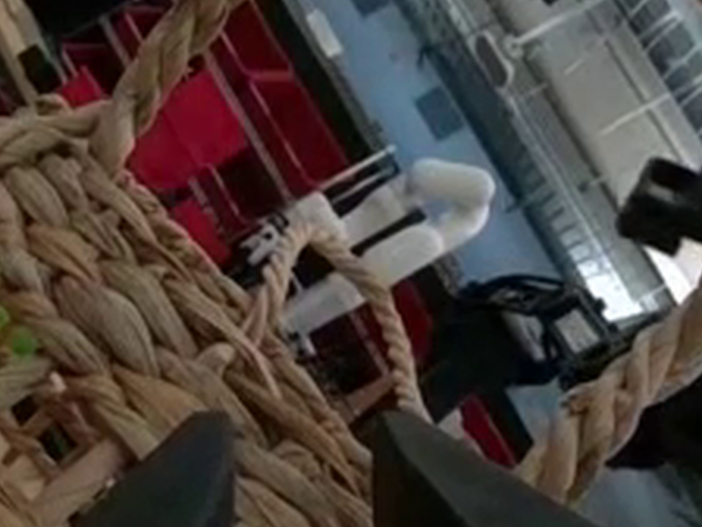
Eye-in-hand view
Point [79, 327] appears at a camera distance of 0.18 m.
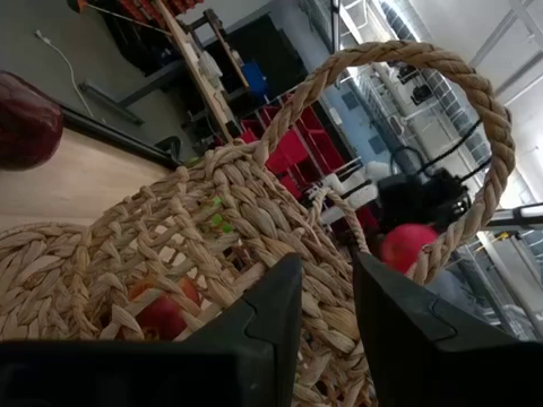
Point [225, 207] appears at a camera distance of 0.19 m.
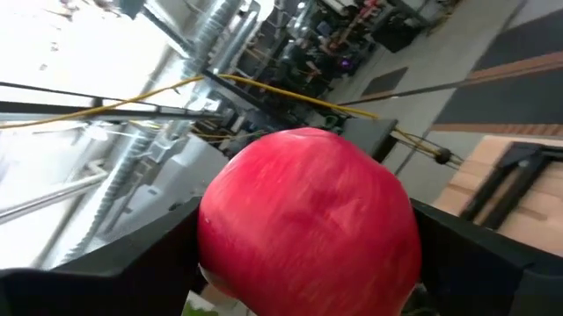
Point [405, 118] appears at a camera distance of 3.14 m.
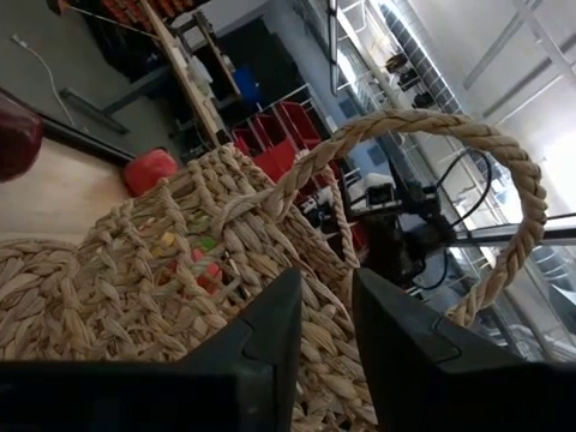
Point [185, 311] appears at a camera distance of 0.18 m.
